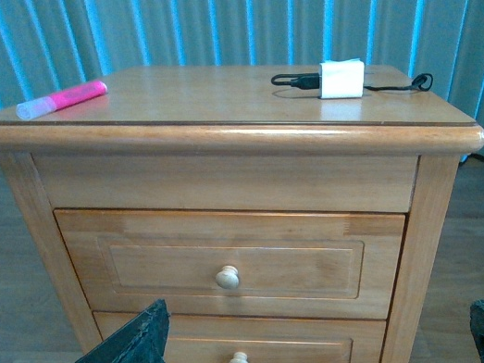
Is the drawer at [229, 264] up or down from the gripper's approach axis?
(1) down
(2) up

(1)

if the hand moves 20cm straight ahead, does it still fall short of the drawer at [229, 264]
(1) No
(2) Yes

(2)

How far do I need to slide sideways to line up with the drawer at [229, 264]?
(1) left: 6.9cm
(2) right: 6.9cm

(1)

